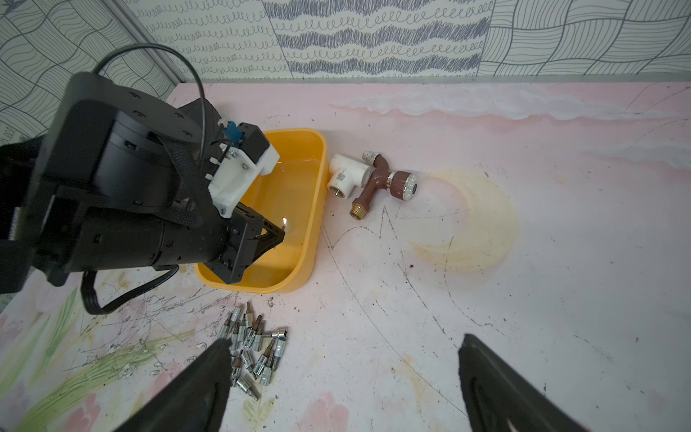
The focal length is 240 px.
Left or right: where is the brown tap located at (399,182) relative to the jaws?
Right.
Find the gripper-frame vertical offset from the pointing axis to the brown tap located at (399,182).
3.1 cm down.
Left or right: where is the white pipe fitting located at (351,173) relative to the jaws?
Right.
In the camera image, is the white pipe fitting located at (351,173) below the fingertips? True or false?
False.
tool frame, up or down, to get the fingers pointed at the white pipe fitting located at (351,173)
Down.
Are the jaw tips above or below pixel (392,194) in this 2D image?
Below.
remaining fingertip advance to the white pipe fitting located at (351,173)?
29.5 cm.
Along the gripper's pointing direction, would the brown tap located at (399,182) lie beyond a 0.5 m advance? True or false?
False.
